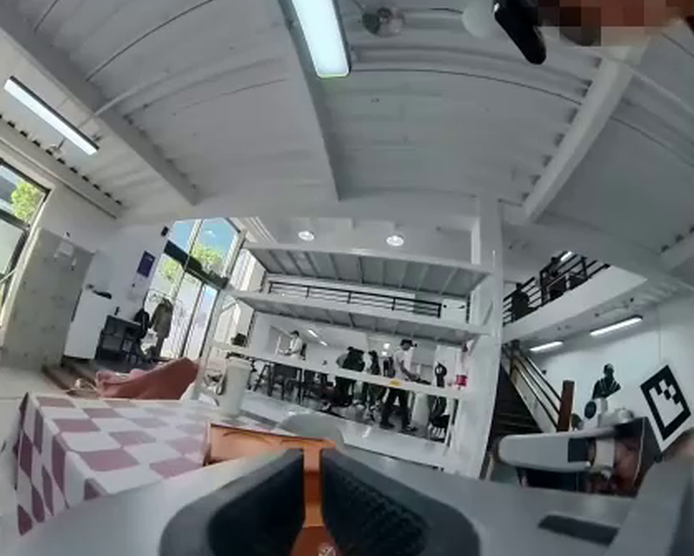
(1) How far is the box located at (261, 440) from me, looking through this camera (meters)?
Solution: 0.355m
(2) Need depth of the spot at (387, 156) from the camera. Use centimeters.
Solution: 227.7cm
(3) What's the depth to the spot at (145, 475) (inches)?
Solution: 8.3in
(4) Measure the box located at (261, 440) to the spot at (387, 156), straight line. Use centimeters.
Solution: 243.0cm
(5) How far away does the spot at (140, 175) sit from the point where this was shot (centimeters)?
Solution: 266.1cm
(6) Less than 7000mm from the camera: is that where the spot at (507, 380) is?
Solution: yes
